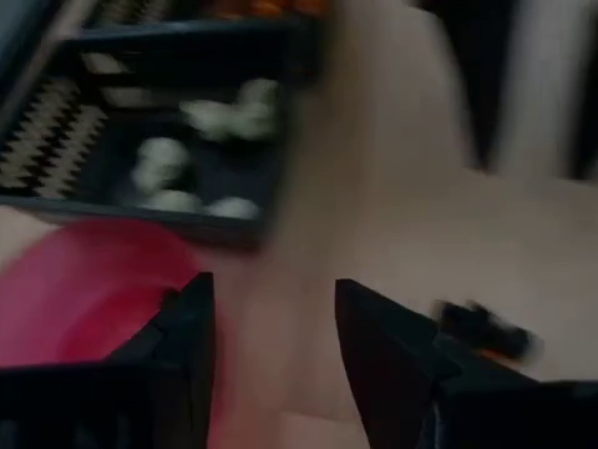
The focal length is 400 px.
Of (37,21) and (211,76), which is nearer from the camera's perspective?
(211,76)

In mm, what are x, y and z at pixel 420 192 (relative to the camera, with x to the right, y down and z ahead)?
(56, -15, 193)

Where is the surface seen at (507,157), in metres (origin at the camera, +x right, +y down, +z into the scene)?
(0.096, -0.031, 0.195)

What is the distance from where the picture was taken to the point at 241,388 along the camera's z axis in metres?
0.162

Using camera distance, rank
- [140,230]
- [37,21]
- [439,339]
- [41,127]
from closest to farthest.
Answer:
[439,339] < [140,230] < [41,127] < [37,21]

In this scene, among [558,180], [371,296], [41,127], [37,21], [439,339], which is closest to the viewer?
[439,339]

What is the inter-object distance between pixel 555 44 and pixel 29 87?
10.98 inches

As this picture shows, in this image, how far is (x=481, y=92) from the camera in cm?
15.6

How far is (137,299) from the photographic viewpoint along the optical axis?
0.604 feet

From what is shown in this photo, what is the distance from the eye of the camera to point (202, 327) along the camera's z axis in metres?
0.072

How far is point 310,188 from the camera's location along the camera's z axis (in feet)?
0.669

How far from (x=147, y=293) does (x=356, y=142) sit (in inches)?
5.08

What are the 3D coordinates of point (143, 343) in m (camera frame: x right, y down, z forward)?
(-0.025, 0.019, 0.064)

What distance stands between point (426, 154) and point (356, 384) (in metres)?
0.142

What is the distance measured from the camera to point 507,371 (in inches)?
2.54

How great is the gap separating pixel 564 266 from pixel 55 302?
218mm

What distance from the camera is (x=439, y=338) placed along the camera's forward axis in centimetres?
7.4

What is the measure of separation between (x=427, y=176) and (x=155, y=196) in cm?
13.9

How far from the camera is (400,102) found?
0.221 metres

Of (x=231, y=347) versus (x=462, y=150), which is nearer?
(x=231, y=347)

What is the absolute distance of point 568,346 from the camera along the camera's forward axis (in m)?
0.153

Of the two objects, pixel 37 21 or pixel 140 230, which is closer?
pixel 140 230

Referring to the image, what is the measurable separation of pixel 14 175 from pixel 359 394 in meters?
0.200
